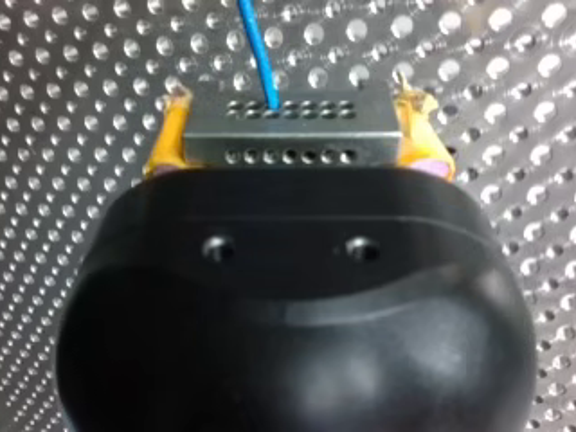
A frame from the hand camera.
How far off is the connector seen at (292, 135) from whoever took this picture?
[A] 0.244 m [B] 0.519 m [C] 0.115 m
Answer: C
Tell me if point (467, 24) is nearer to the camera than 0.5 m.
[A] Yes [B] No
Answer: A
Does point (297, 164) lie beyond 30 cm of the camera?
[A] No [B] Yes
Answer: A
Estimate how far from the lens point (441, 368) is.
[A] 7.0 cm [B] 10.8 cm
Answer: A
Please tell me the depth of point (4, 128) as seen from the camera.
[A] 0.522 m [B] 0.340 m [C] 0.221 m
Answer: B
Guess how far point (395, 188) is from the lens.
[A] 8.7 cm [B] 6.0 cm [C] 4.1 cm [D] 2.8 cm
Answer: A
